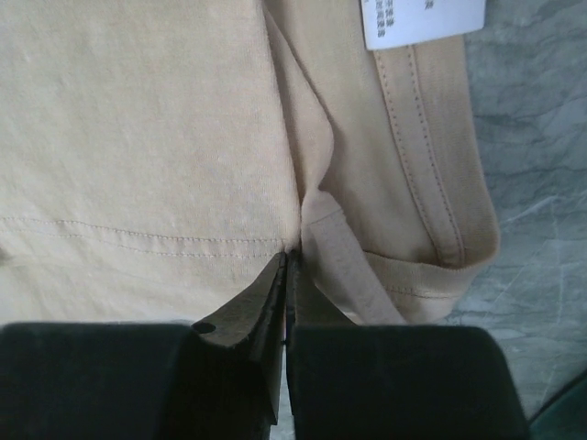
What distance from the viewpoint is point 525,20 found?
9.7 centimetres

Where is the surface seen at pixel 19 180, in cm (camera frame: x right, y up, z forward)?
(-12.2, 1.7, 15.5)

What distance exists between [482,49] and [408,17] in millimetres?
26

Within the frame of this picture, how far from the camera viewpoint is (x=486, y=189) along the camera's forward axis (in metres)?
0.12

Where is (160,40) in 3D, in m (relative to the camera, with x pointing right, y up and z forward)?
(-0.044, 0.056, 0.112)

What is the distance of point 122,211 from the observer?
157 mm

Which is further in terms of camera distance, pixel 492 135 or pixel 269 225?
pixel 269 225

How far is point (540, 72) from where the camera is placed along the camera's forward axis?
10.4 centimetres

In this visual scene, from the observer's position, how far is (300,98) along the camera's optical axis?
11.6 cm

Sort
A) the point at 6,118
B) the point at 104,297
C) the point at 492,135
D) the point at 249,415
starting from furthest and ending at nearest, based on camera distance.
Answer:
1. the point at 104,297
2. the point at 6,118
3. the point at 492,135
4. the point at 249,415

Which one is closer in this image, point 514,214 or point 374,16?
point 374,16

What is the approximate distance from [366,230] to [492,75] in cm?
6.6

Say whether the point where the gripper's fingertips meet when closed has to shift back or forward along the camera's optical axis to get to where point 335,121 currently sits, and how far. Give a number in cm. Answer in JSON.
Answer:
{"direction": "back", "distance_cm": 3.0}

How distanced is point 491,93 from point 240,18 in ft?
0.26

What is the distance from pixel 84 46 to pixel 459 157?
0.423 feet

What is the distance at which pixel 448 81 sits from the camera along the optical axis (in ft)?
0.35

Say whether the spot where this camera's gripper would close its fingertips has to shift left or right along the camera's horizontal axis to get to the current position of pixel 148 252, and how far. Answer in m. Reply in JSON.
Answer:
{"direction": "left", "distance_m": 0.065}

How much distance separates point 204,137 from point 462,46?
88mm

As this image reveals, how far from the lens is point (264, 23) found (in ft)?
0.34

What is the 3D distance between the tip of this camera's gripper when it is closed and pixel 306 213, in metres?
0.03

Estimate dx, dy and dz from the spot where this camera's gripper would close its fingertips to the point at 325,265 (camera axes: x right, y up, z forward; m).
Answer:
(0.015, 0.000, -0.005)

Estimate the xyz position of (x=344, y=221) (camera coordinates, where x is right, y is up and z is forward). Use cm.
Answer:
(1.6, -0.1, 13.6)

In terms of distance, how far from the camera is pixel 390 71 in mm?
108

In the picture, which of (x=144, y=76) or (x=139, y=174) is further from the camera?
(x=139, y=174)

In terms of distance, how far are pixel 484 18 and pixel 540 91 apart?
0.03 m

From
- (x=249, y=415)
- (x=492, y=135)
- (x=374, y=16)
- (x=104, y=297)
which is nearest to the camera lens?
(x=249, y=415)

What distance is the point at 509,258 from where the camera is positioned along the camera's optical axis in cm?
14.3
